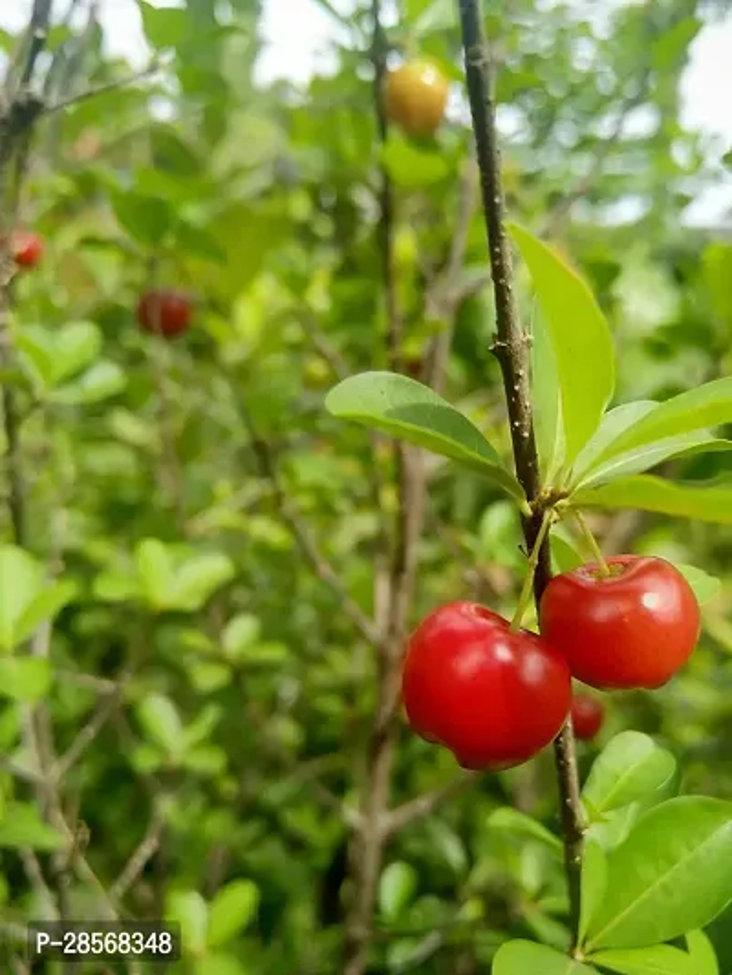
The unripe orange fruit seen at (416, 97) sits 15 in from the camera.
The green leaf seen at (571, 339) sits 8 in from the camera.
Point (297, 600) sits 20 in from the camera.
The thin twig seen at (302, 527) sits 17 in from the camera.
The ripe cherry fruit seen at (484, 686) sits 8 in from the camera.
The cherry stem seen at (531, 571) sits 8 in from the camera.
